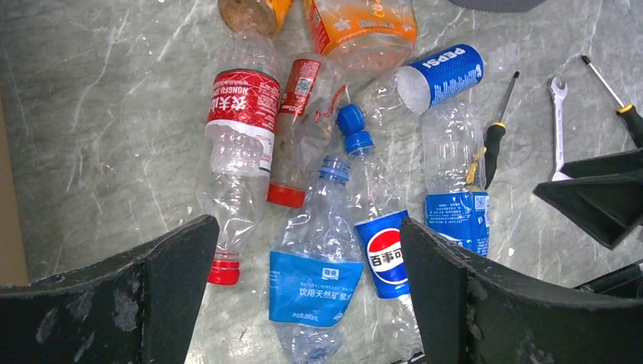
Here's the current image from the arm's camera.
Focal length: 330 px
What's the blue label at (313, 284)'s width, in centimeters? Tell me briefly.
Something like 7.8 cm.
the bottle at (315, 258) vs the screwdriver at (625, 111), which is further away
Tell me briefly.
Looks like the screwdriver.
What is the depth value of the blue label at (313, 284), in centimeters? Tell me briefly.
I'd estimate 31.0 cm.
